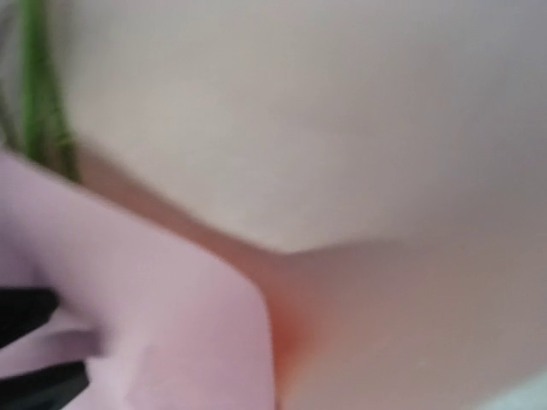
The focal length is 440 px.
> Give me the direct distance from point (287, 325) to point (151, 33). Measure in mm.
112 millimeters
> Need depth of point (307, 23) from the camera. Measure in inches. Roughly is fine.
5 inches
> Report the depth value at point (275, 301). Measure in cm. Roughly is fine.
14 centimeters
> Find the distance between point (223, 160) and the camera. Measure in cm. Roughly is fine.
14 centimeters
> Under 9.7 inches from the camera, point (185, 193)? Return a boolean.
true
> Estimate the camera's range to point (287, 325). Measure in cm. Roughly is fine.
14 centimeters
